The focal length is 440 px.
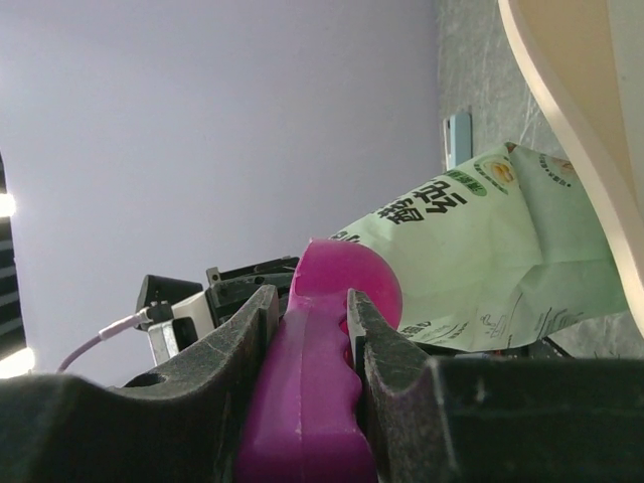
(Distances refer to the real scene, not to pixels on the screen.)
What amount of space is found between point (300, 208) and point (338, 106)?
0.213m

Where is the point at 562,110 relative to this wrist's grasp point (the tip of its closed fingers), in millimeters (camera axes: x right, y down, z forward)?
(111, -78, 45)

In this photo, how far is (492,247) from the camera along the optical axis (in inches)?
9.58

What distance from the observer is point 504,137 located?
54.6 centimetres

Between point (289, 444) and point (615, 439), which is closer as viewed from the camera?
point (615, 439)

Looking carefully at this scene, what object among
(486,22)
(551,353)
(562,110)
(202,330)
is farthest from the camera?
(486,22)

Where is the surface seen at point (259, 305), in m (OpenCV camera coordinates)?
(-0.017, 0.017, 0.119)

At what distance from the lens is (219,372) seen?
2.98 inches

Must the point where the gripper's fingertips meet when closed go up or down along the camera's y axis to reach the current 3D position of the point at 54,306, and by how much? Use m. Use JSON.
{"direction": "down", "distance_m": 0.119}

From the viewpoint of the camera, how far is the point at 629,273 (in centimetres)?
19.0

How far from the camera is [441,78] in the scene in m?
0.795

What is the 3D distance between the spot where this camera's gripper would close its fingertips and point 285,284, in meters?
0.254

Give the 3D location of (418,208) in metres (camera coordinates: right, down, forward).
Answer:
(0.053, -0.018, 0.239)

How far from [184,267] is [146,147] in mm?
249

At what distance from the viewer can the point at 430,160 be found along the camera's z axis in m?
0.856

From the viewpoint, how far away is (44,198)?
0.885m

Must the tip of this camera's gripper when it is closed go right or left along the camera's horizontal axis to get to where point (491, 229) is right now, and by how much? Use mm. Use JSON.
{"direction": "right", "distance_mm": 97}

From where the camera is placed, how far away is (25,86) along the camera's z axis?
843mm

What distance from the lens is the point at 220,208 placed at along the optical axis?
0.881 meters

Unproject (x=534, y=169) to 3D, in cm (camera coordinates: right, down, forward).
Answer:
(12.9, -4.4, 26.0)

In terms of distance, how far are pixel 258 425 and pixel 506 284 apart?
20.8 cm

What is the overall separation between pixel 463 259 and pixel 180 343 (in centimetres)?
25.7

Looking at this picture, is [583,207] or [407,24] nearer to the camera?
[583,207]

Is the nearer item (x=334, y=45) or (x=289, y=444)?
(x=289, y=444)

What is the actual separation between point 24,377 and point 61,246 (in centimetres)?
100.7

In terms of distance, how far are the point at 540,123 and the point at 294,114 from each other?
498 millimetres

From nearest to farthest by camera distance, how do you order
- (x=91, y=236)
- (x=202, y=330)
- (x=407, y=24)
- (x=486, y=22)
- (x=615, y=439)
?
(x=615, y=439), (x=202, y=330), (x=486, y=22), (x=407, y=24), (x=91, y=236)
